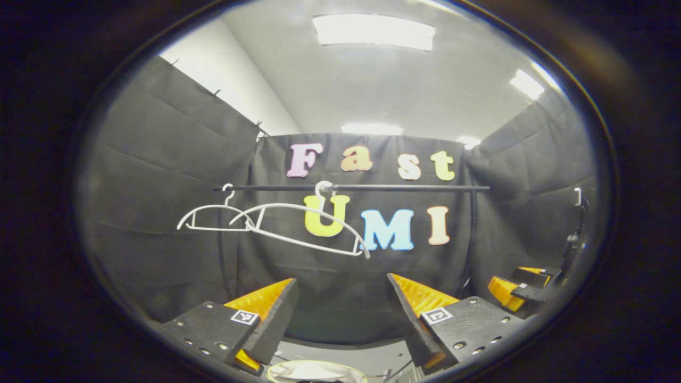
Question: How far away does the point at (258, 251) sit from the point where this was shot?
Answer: 1052 millimetres

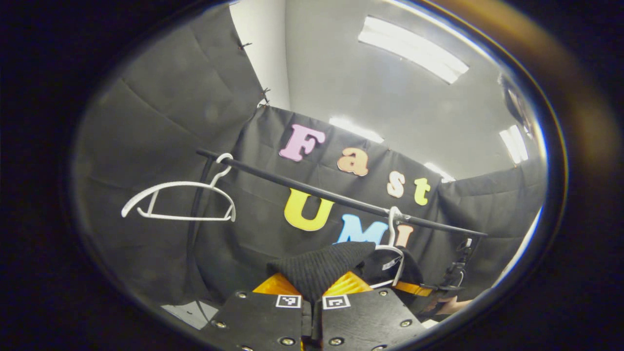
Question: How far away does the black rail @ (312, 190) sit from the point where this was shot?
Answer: 306 millimetres

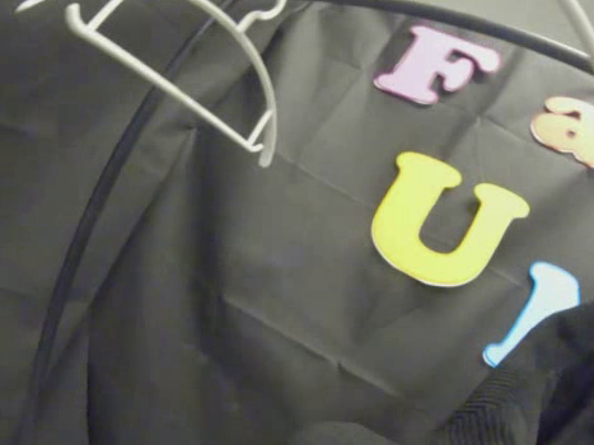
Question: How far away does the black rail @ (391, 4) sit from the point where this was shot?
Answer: 298 millimetres

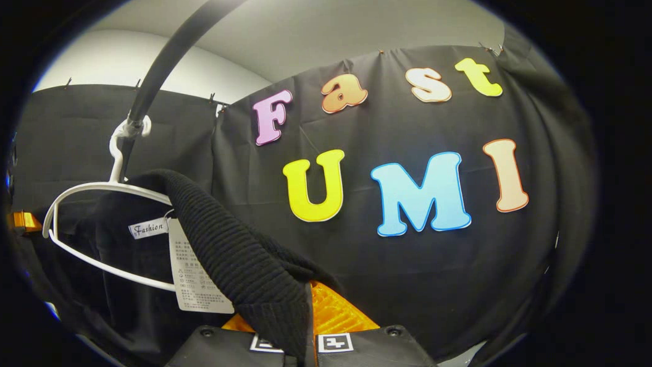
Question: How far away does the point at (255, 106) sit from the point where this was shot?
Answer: 1057 millimetres

